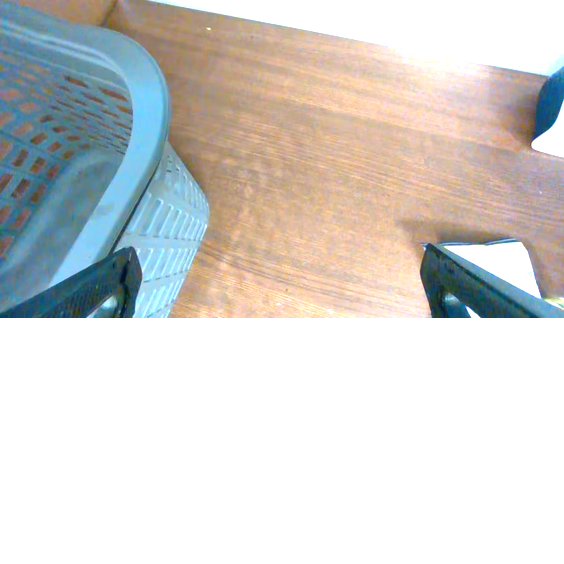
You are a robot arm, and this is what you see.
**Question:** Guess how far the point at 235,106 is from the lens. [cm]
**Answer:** Around 48.1 cm

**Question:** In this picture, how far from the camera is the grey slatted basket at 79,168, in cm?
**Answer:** Around 41.3 cm

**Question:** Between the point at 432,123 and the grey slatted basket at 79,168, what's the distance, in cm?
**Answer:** Around 53.8 cm

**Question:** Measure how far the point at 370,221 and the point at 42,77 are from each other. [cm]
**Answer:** Around 39.7 cm

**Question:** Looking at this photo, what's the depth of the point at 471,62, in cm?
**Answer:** Around 48.5 cm

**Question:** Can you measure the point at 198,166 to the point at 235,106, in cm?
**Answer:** Around 11.7 cm

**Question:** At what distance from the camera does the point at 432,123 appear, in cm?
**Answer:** Around 45.1 cm

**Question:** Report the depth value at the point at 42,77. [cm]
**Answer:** Around 23.9 cm

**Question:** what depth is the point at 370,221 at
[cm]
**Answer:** Around 40.5 cm

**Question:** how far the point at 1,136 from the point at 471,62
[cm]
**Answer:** Around 67.5 cm

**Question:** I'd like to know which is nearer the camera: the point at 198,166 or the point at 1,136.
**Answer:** The point at 1,136

